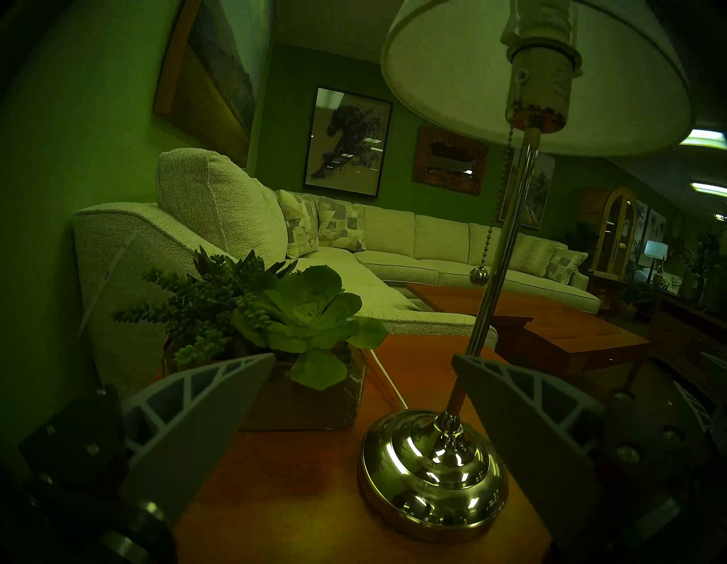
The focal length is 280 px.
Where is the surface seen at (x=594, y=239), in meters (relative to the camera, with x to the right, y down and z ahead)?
(2.920, -0.521, 3.114)

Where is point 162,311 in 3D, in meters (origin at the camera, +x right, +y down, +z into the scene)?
(-0.195, 0.030, 0.247)

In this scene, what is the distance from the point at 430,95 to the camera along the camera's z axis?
235mm

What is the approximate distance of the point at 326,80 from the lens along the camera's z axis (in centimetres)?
234.1

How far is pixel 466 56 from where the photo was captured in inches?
7.59

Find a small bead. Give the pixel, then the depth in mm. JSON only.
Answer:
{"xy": [478, 275], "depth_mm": 197}

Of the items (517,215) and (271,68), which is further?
(271,68)

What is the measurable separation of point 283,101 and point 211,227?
7.668 ft

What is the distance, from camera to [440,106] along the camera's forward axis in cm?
24.9

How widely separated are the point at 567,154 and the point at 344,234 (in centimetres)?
203.5

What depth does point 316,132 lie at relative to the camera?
7.953 ft

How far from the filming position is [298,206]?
5.590 ft

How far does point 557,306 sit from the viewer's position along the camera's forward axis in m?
1.794

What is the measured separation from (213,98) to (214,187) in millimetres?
723

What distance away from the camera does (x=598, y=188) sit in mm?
3154

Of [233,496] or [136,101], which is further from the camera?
[136,101]

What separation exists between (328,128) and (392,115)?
638mm

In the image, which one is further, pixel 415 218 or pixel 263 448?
pixel 415 218
